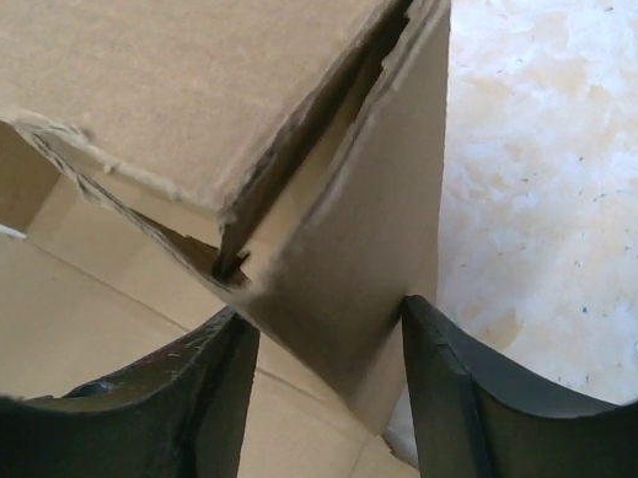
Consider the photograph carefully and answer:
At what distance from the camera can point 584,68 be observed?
247mm

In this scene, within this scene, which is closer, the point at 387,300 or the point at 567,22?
the point at 387,300

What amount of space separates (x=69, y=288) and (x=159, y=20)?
26.2cm

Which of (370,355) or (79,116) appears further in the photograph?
(370,355)

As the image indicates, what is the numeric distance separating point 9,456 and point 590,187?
24.8 cm

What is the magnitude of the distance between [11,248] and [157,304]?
0.121 meters

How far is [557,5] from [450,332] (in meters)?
0.238

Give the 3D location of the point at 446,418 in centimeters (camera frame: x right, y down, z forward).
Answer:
(2.4, 3.4, 8.9)

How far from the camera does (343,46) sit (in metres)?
0.066

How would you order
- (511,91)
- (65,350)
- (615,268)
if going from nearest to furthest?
(615,268)
(511,91)
(65,350)

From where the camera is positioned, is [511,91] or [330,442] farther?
[511,91]

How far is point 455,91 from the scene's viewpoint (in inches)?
10.34

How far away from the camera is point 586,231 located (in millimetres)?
221

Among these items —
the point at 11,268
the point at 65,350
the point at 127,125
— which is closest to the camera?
the point at 127,125

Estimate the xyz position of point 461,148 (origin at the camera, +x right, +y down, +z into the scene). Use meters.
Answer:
(0.075, -0.048, 0.252)

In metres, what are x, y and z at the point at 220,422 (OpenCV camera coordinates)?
(-0.020, 0.037, 0.098)

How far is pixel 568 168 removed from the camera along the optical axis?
233 millimetres

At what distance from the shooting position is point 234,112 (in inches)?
2.49

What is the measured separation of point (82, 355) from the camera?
10.90 inches

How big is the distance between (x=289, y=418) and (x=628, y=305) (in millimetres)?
165

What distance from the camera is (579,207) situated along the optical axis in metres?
0.226

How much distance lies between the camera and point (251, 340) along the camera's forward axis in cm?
13.1

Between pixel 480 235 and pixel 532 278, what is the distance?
3.2 centimetres
